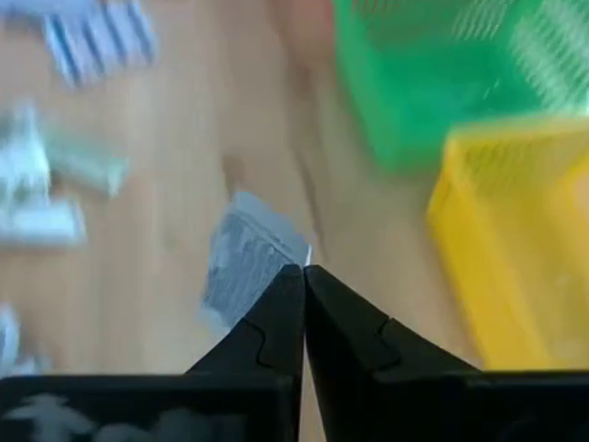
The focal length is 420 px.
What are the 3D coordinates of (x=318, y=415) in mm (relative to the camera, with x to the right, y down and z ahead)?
(11, 89, 197)

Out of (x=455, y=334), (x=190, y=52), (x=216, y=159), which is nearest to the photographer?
(x=455, y=334)

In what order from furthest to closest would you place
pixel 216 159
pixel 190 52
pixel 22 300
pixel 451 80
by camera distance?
pixel 451 80
pixel 190 52
pixel 216 159
pixel 22 300

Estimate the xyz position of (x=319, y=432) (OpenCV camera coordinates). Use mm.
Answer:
(11, 96, 194)

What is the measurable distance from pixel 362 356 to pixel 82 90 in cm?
24.9

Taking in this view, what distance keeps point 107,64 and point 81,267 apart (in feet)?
0.427

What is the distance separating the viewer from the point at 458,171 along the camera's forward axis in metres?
0.189

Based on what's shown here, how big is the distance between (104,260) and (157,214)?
1.38 inches

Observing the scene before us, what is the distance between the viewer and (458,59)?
299 mm

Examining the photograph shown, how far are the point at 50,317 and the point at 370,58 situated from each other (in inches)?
7.97

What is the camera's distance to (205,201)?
0.229 m

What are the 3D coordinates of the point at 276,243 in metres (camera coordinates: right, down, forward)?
(-0.005, 0.006, 0.122)

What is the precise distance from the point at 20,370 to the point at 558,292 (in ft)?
0.878

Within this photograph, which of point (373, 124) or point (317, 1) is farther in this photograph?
point (317, 1)

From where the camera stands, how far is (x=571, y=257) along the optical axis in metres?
0.243

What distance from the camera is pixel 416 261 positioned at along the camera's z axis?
23.1 cm

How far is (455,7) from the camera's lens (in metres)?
0.271

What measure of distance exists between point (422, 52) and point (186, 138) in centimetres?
17.3

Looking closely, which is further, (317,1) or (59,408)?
(317,1)

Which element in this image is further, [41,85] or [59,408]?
[41,85]

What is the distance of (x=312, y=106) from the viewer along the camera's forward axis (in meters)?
0.263

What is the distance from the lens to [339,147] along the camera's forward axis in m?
0.253

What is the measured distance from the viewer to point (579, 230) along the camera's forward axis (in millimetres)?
247
